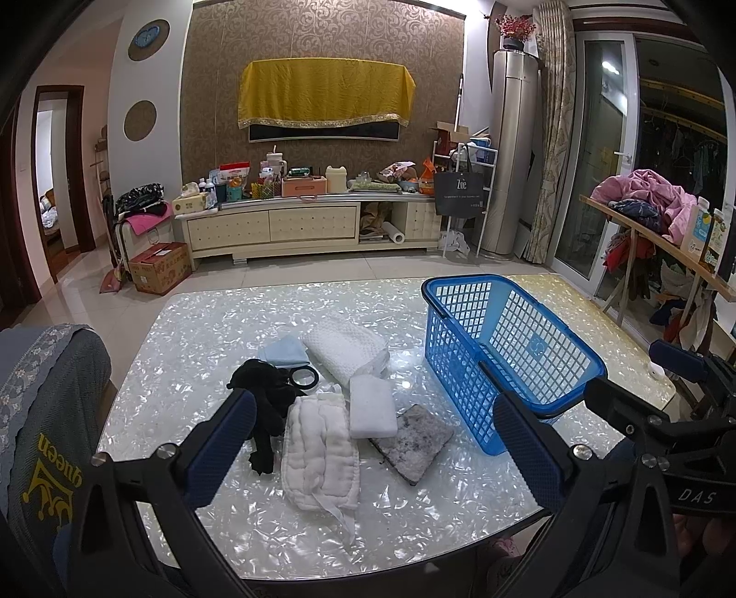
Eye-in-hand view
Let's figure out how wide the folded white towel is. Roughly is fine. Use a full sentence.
The physical width of the folded white towel comes out to 0.09 m.

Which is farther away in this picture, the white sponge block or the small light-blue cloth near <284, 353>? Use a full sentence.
Looking at the white sponge block and the small light-blue cloth near <284, 353>, the one further back is the small light-blue cloth.

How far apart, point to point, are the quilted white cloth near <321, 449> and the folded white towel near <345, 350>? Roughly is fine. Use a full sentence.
As the crow flies, the quilted white cloth near <321, 449> to the folded white towel is 0.16 m.

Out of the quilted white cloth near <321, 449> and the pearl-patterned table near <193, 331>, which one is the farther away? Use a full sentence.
Comparing the quilted white cloth near <321, 449> with the pearl-patterned table, the object at greater depth is the pearl-patterned table.

